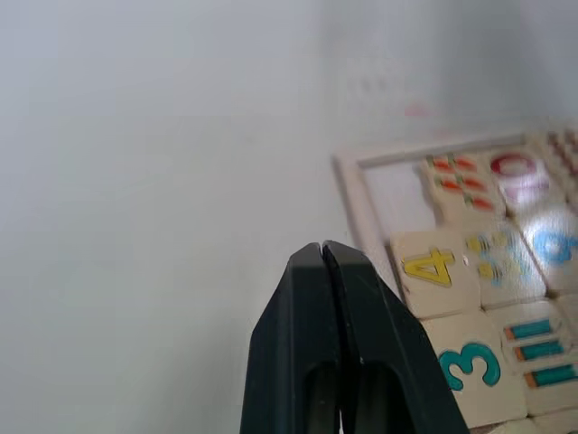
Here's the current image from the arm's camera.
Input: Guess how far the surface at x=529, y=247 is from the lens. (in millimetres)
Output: 145 millimetres
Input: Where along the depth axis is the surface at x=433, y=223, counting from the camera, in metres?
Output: 0.154 metres
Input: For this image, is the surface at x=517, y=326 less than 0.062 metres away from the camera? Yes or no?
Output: No
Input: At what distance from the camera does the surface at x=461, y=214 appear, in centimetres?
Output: 15.5 centimetres
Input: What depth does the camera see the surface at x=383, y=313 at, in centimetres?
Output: 6.7 centimetres
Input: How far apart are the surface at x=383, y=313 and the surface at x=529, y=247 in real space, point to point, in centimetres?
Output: 11.3 centimetres
